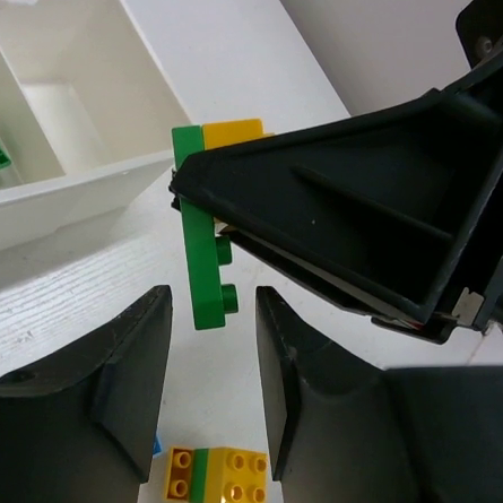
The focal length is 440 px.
If a pan meant to centre the white tray at (46, 59) went the right way but far too far, which edge of the view would the white tray at (46, 59) drift toward, left or right?
A) right
B) left
-> A
Which vertical edge of the frame is the closest one to the white tray at (46, 59), right or left?
A) right
B) left
-> B
